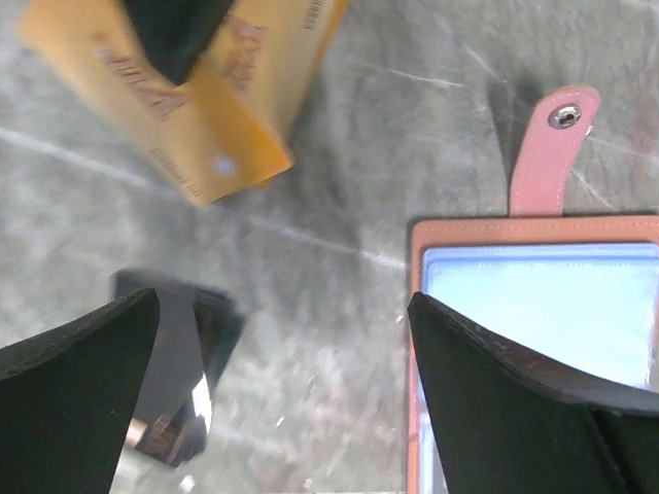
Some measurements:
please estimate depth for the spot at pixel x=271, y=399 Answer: The depth is 0.209 m.
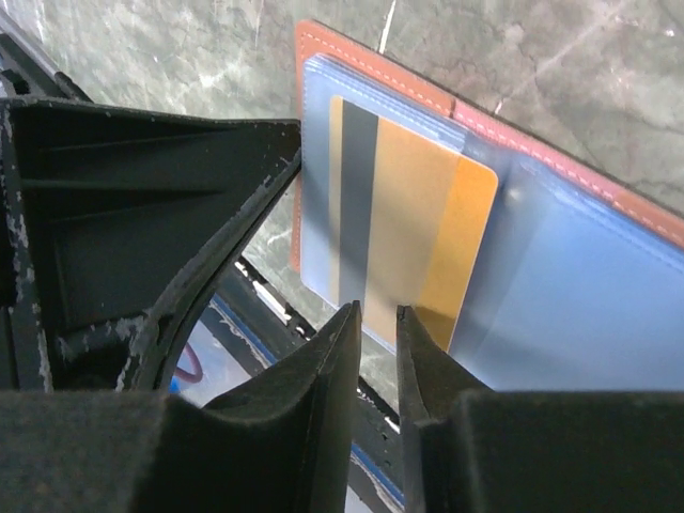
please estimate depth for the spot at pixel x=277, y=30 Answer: The depth is 0.150 m.
